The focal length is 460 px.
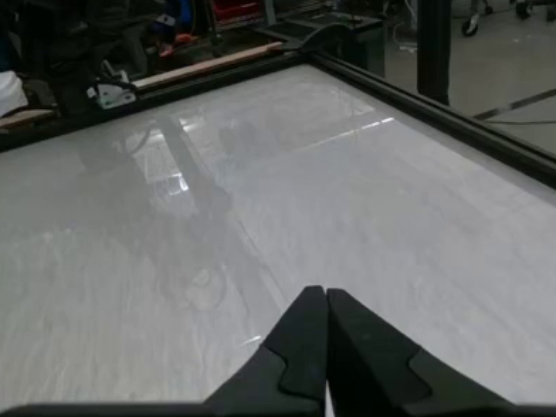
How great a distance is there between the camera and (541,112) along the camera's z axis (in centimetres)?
231.5

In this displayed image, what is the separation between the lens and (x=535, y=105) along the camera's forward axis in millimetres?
2386

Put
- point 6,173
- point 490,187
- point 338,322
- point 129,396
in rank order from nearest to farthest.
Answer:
point 338,322
point 129,396
point 490,187
point 6,173

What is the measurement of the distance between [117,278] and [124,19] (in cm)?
29.4

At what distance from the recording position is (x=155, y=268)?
37.2 centimetres

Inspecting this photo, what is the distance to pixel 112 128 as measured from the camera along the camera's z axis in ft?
2.19

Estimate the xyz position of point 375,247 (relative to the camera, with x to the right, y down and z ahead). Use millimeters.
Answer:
(74, 30, 350)

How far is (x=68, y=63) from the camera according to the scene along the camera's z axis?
0.65 m

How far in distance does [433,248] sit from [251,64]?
53.5 centimetres

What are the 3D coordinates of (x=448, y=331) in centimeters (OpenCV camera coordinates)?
(10.3, 7.4, 27.4)

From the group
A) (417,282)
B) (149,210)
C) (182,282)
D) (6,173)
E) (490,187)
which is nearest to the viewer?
(417,282)

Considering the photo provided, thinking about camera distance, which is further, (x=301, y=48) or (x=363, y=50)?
(x=363, y=50)

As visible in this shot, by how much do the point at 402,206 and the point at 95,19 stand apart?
375 millimetres

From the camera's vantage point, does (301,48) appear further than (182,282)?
Yes

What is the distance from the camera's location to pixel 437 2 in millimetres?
1871

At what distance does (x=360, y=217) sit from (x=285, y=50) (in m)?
0.49

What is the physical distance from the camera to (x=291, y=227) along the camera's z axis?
38.9 centimetres

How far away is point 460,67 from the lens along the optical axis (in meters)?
3.02

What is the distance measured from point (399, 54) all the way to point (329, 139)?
2.92 m

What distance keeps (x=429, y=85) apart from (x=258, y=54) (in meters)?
1.47

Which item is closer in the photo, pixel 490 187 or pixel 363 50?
pixel 490 187

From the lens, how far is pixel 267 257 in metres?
0.36

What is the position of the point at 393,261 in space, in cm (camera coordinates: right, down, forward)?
(8.4, 3.9, 33.3)
